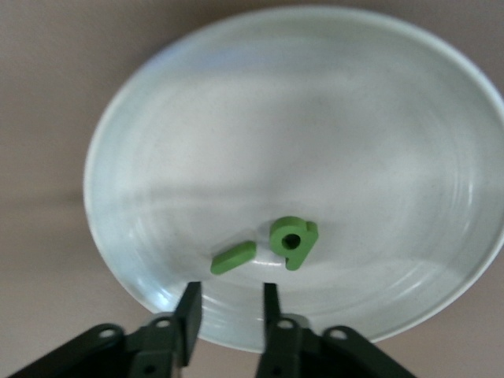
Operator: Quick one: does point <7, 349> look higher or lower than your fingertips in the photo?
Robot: lower
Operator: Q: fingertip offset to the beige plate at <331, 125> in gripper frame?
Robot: right by 0.046 metres; up by 0.091 metres; back by 0.015 metres
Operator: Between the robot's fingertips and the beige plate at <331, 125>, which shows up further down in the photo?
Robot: the robot's fingertips
